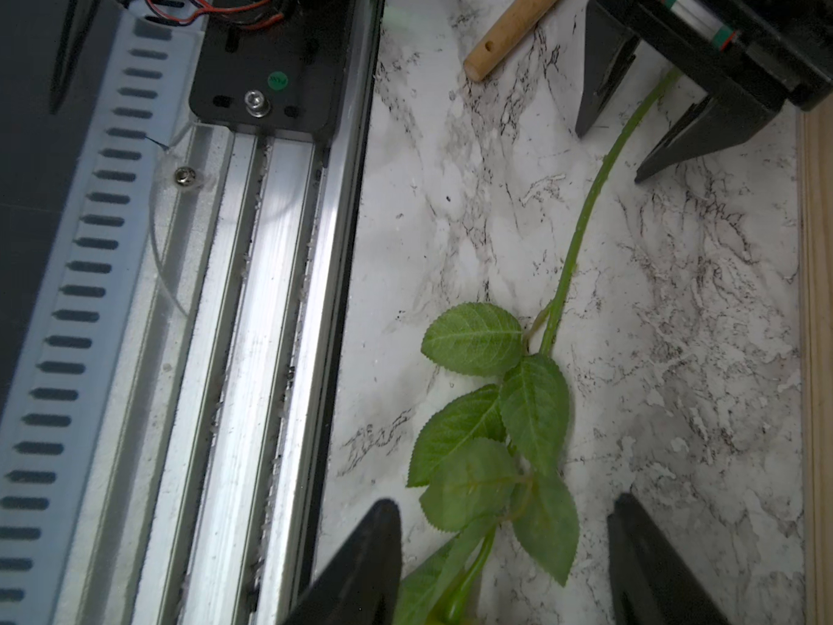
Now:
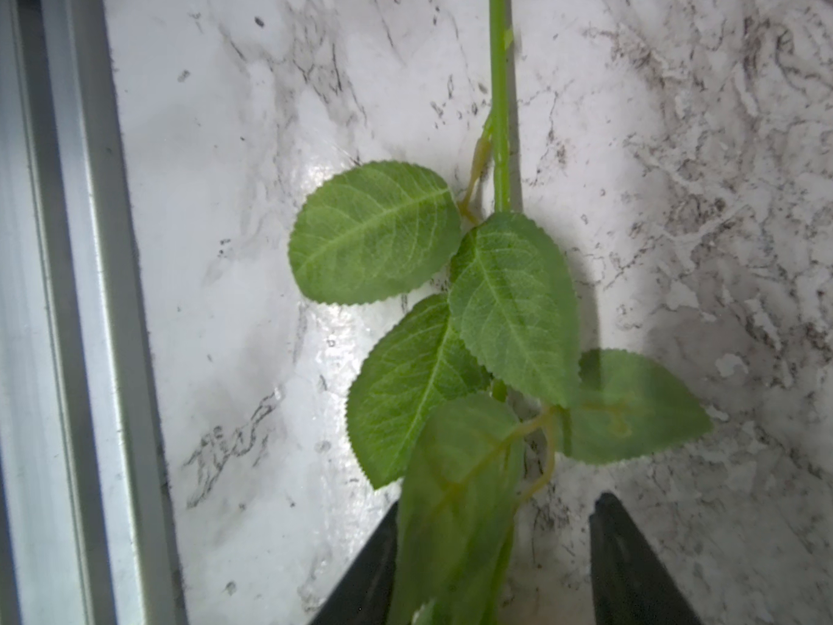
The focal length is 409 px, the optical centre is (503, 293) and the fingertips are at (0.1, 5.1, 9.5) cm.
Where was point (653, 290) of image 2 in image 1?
[640, 391]
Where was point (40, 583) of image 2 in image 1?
[225, 502]
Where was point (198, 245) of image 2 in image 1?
[385, 309]
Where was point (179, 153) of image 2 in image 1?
[386, 256]
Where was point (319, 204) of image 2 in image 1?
[456, 312]
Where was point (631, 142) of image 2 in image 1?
[636, 306]
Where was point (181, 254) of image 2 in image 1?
[373, 313]
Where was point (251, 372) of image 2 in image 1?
[399, 393]
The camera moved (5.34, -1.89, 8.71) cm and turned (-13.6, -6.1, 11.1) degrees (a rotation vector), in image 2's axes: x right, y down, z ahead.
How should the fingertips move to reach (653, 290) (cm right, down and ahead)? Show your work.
In image 1: (640, 391)
Lens distortion: small
Corrected for the turn = (640, 391) rotated by (13.6, 6.1, -11.1) degrees = (694, 262)
Disparity in x = 694 - 653 = 41 px
Pixels from centre = 694 - 503 = 191 px
Depth = (focal length * move right - pixels from centre * move ahead) / disparity = (409 * 5.34 - 191 * 8.71) / 41 = (2184.06 - 1663.61) / 41 = 520.45 / 41 = 12.7 cm
Right of the camera = (x - centre x) * depth / focal length = (653 - 503) * 12.7 / 409 = 4.7 cm
Down from the camera = (y - centre y) * depth / focal length = (290 - 293) * 12.7 / 409 = -0.1 cm
From the fingertips = (right, down, depth) - fingertips = (4.7, -0.1, 12.7) - (0.1, 5.1, 9.5) = (4.6, -5.2, 3.2) cm
Between the fingers? no
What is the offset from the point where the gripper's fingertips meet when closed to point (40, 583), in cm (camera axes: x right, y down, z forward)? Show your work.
In image 1: (225, 502)
Lens distortion: small
Corrected for the turn = (225, 502) rotated by (13.6, 6.1, -11.1) degrees = (336, 421)
Disparity in x = 336 - 40 = 296 px
Pixels from centre = 336 - 503 = -167 px
Depth = (focal length * move right - pixels from centre * move ahead) / disparity = (409 * 5.34 - (-167) * 8.71) / 296 = (2184.06 - (-1454.57)) / 296 = 3638.63 / 296 = 12.3 cm
Right of the camera: about -13.9 cm
Down from the camera: about 8.2 cm
From the fingertips = (right, down, depth) - fingertips = (-13.9, 8.2, 12.3) - (0.1, 5.1, 9.5) = (-14.0, 3.1, 2.8) cm
Between the fingers? no
